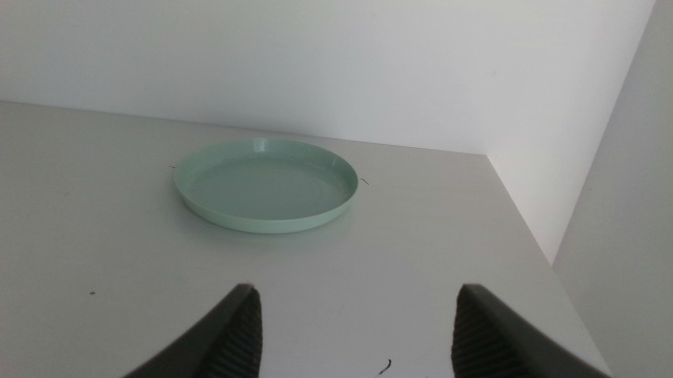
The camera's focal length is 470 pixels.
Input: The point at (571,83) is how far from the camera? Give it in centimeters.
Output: 60.1
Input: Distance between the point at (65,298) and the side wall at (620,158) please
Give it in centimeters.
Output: 60.8
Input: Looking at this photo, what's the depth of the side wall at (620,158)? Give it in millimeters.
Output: 591
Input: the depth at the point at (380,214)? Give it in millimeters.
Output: 477
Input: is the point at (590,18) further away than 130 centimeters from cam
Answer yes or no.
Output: no
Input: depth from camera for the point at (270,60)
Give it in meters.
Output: 0.602
